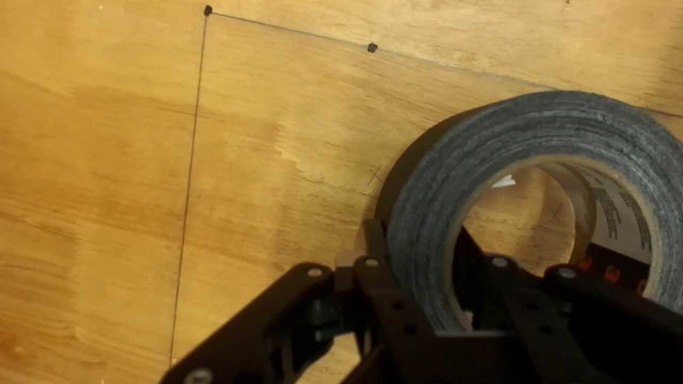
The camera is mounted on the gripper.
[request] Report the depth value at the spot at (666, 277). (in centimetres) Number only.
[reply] 14.7
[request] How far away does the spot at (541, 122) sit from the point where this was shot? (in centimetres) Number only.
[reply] 13.6
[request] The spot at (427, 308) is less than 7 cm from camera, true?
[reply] Nope.
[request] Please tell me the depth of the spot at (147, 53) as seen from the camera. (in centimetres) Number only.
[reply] 23.8
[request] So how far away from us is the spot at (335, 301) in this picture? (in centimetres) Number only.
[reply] 11.7
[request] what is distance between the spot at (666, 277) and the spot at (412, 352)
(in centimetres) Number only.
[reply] 12.6
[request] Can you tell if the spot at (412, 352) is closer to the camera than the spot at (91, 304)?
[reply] Yep.
